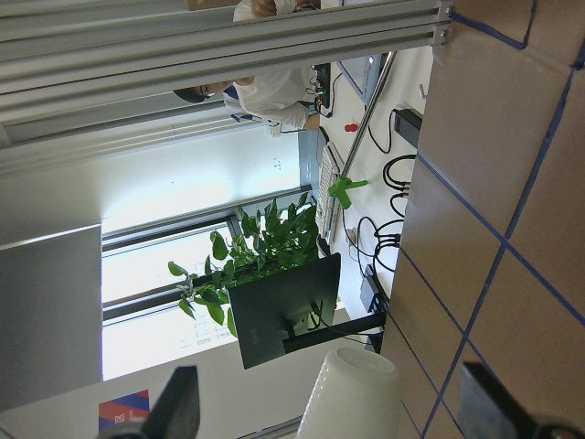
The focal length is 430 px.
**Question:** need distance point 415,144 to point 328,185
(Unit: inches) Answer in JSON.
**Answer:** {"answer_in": 23.3}

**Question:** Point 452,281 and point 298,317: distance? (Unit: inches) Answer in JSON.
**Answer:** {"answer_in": 24.0}

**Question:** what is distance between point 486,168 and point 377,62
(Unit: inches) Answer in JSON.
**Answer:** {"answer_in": 16.5}

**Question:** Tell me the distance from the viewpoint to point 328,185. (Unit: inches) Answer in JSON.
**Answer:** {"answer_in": 56.0}

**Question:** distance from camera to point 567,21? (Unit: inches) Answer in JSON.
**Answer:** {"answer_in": 16.8}

